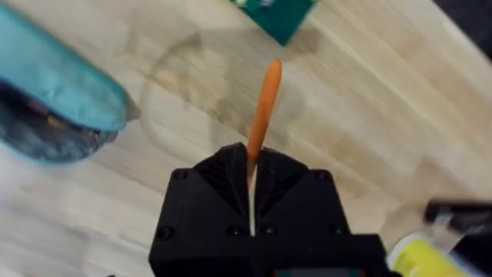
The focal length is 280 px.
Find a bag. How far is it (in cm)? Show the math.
Position in the image: (64, 101)
Endpoints: (7, 144), (72, 50)
Size in pixels = sqrt((72 - 7)^2 + (144 - 50)^2) = 114 px
Real size: about 12.1 cm
Depth = focal length * real size / size in pixels = 280 * 12.1 / 114 = 29.7 cm
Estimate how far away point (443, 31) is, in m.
0.433
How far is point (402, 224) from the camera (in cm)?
52.5
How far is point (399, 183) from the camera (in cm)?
49.6
